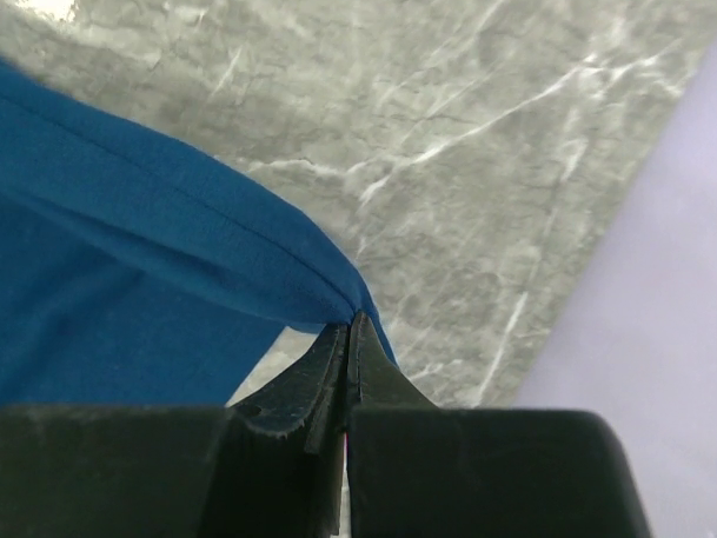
<question>Let me check the distance from point (669, 286) to point (60, 45).
Options: 37 cm | 24 cm | 55 cm | 83 cm</question>
<answer>37 cm</answer>
<question>What's the depth to point (668, 437)?
Options: 154 cm | 49 cm | 86 cm | 27 cm</question>
<answer>27 cm</answer>
<question>whats closer to the camera point (60, 45) or point (244, 327)
Options: point (244, 327) | point (60, 45)</question>
<answer>point (60, 45)</answer>
<question>Tell me the distance from the viewpoint to point (120, 274).
Options: 23 cm | 6 cm | 9 cm | 14 cm</question>
<answer>23 cm</answer>
<question>Could you check which is nearer to the camera, point (669, 286) or point (458, 68)?
Options: point (669, 286) | point (458, 68)</question>
<answer>point (458, 68)</answer>
<question>How much distance lies between point (668, 437) and point (224, 512), point to point?
Options: 8 cm | 16 cm | 32 cm | 4 cm</question>
<answer>32 cm</answer>
<question>I'd like the distance from the camera to point (224, 512).
Options: 3 cm | 5 cm | 12 cm | 8 cm</question>
<answer>3 cm</answer>
